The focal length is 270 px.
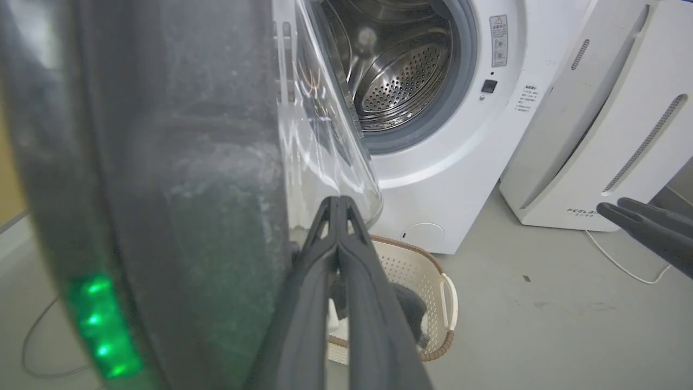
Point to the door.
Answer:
(333, 155)

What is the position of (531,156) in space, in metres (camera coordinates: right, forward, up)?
(0.632, 0.863, 0.106)

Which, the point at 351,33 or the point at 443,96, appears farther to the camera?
the point at 351,33

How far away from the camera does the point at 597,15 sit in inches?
24.60

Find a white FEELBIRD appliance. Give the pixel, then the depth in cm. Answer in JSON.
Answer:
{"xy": [612, 119], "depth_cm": 62.6}

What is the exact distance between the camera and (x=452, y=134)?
20.99 inches

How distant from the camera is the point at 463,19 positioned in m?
0.41

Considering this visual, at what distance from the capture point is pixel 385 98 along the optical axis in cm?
85.6

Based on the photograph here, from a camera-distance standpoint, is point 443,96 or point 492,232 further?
point 492,232

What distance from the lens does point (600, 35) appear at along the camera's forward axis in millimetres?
618

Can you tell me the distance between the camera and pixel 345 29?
0.74 m

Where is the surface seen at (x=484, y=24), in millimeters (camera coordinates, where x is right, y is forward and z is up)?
(230, 414, 266)

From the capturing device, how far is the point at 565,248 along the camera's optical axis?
0.84 metres

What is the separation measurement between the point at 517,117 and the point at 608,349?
24.09 inches

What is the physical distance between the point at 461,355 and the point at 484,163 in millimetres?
414

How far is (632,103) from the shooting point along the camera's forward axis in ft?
1.96

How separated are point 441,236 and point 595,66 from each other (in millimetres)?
591

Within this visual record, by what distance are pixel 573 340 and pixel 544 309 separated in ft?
0.29

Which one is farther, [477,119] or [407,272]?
[407,272]
